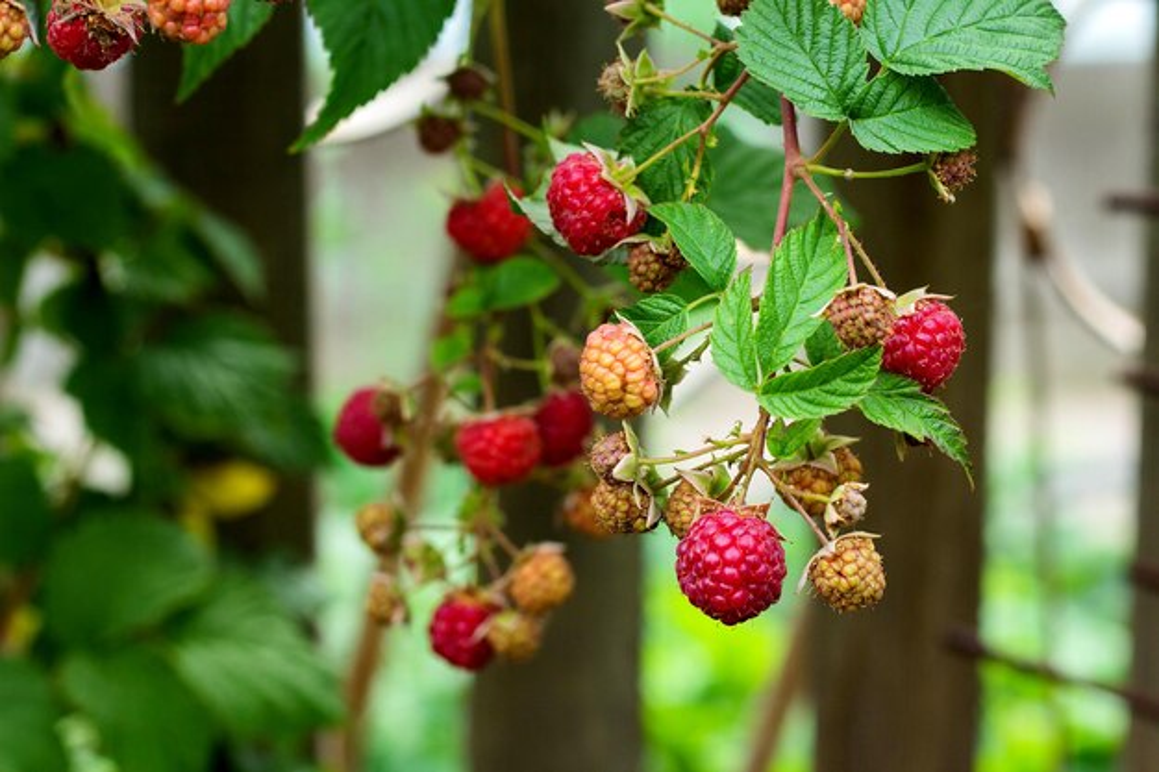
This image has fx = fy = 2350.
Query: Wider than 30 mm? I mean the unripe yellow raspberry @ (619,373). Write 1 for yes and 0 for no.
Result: 0
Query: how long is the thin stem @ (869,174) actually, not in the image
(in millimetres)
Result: 22
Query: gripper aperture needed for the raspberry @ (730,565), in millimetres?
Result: 19
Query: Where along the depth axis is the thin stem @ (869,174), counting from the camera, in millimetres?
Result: 430
